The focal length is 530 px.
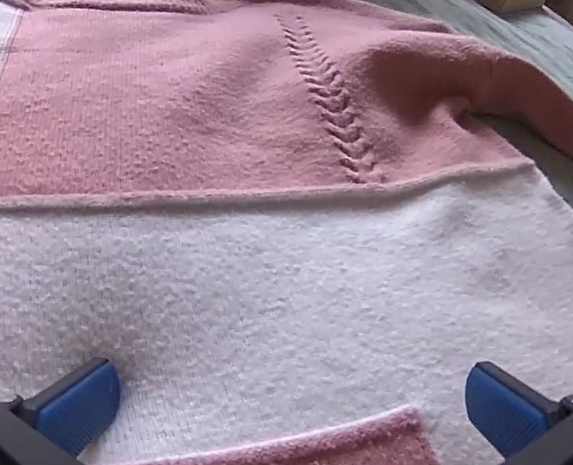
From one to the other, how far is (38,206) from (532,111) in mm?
297

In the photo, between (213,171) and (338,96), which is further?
(338,96)

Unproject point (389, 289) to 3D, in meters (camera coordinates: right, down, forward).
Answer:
(0.037, 0.021, 0.190)

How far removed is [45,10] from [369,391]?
0.305 metres

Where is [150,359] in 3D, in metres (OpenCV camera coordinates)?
(-0.039, 0.036, 0.147)

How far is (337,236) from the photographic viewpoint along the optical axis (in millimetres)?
205

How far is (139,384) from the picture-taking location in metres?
0.140

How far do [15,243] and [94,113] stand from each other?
0.275 ft

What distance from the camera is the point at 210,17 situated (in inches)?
13.39

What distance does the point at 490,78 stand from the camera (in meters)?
0.308

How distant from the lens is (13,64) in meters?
0.244

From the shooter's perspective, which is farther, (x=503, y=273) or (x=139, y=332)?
(x=503, y=273)

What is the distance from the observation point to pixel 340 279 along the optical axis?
0.619 feet

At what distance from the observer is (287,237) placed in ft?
0.647

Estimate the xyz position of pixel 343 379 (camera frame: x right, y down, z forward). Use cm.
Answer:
(1.7, 4.5, 15.8)

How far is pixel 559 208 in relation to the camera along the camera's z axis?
247 mm

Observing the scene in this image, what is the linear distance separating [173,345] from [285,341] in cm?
3.5

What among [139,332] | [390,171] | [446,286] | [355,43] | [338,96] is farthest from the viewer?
[355,43]

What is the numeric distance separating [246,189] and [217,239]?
3.2 centimetres

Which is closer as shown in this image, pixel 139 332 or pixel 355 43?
pixel 139 332

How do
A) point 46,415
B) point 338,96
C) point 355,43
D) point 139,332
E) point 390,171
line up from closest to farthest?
point 46,415 < point 139,332 < point 390,171 < point 338,96 < point 355,43

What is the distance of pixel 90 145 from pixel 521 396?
0.601ft

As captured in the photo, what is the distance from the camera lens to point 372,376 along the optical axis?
16.1 cm
